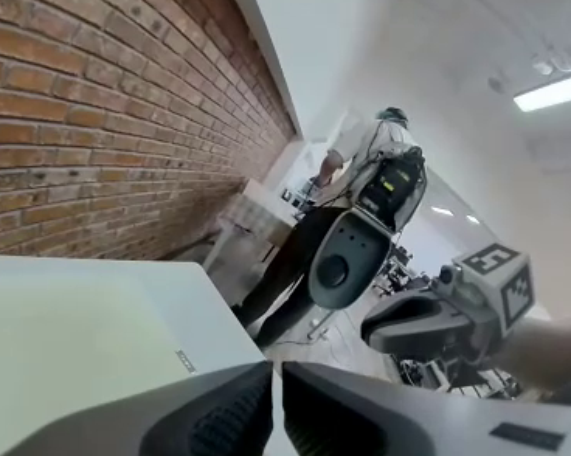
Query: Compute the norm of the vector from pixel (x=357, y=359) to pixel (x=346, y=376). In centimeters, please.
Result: 260.7 cm
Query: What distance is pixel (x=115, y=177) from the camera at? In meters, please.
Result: 0.709 m
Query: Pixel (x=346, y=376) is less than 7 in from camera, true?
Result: Yes
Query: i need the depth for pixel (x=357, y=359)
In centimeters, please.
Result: 220.4 cm
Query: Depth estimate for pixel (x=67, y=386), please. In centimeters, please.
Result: 16.8 cm
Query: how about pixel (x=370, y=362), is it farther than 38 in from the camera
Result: Yes
